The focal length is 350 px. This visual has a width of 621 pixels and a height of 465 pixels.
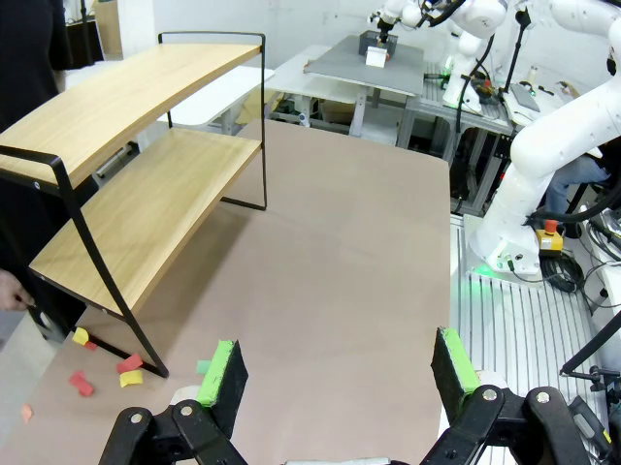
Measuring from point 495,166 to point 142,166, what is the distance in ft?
6.253

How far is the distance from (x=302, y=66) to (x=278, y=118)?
676mm

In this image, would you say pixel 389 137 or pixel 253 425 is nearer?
pixel 253 425

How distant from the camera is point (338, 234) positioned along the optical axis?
2.291 ft

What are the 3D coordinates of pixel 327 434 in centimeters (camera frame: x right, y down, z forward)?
(1.7, 26.2, 42.0)

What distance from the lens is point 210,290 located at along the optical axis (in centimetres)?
57.4

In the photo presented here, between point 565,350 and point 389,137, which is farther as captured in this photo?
point 389,137

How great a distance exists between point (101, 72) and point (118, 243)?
25.3 centimetres

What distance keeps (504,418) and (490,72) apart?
11.049 ft

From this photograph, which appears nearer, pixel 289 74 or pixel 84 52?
pixel 84 52

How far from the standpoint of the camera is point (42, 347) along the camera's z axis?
3.897ft

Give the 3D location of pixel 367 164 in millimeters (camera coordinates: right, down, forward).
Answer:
(138, -193, 902)

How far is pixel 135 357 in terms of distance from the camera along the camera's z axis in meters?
0.460

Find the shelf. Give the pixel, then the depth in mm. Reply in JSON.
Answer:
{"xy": [135, 183], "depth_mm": 510}

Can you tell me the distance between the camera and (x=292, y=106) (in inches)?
114.74

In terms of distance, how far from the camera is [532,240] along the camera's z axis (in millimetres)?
819

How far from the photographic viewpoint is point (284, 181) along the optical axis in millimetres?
812

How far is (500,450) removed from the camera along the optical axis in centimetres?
51.1
